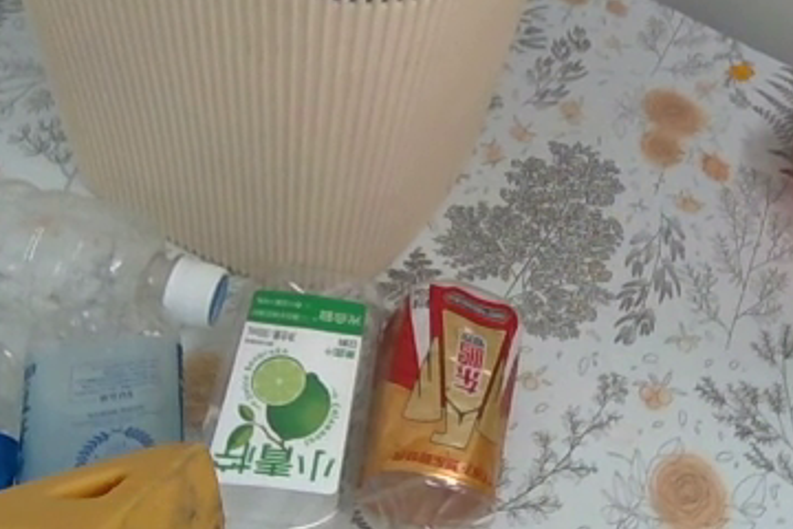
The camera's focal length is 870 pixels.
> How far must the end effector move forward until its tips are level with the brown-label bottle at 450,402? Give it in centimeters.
21
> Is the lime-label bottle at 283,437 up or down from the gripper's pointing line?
down
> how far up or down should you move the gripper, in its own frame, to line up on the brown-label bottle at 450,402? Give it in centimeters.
17 down
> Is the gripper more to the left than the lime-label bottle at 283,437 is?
No
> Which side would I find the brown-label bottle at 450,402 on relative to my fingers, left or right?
left
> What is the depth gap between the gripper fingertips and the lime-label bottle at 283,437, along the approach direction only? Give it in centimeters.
20
